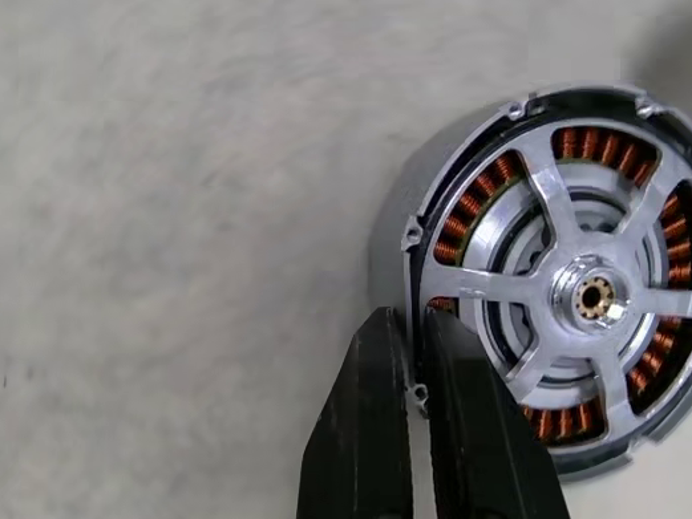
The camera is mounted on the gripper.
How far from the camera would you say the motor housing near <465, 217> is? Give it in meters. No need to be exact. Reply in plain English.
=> The z-distance from the camera to the motor housing near <465, 217> is 0.10 meters.
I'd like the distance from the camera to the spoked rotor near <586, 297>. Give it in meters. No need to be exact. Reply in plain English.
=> Along the camera's viewing axis, the spoked rotor near <586, 297> is 0.11 meters out.
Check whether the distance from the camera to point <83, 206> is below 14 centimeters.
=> Yes
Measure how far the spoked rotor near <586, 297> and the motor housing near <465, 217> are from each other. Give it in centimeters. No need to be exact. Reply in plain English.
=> The segment joining the spoked rotor near <586, 297> and the motor housing near <465, 217> has a length of 3 centimeters.
